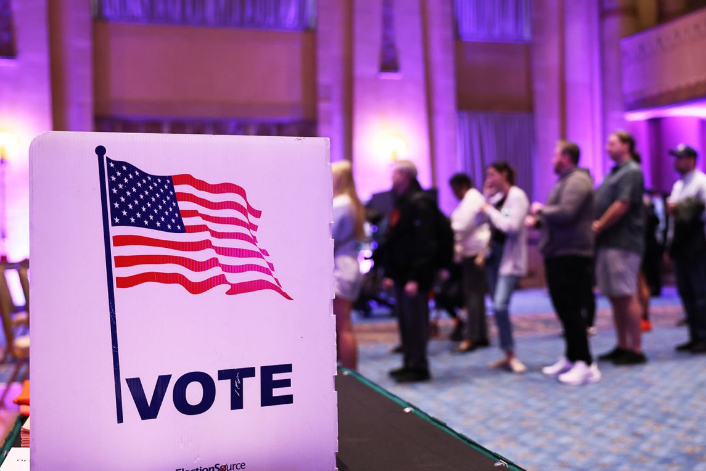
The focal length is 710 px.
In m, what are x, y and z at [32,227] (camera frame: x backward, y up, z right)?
(-0.82, 0.01, -0.37)

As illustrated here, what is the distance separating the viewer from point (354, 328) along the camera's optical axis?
7827 mm

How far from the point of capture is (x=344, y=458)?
107 centimetres

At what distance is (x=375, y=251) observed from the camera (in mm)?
5787

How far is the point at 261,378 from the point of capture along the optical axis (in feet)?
2.96

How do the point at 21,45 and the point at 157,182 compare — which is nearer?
the point at 157,182

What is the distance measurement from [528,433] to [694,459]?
2.55 ft

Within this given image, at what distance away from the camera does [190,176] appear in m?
0.89

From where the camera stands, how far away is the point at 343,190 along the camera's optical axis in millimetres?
4397

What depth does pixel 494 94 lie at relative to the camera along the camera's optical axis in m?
12.6

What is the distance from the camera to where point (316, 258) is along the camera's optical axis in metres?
0.93

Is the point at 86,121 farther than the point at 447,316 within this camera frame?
Yes

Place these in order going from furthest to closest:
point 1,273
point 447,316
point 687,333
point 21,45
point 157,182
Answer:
point 21,45 → point 447,316 → point 687,333 → point 1,273 → point 157,182

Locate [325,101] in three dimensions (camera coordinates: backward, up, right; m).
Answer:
(-11.49, 2.17, -0.45)

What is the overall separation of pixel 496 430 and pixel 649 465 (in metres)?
0.81

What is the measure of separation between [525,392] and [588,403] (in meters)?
0.46

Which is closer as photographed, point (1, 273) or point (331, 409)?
point (331, 409)

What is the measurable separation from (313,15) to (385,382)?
8198mm

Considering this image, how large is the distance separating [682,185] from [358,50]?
6.79 meters

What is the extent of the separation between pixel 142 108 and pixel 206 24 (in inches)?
65.4

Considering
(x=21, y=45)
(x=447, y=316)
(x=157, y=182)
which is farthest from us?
(x=21, y=45)

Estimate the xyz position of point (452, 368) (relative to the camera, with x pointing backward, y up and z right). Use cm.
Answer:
(-540, -101, 76)

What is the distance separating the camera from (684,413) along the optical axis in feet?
12.6
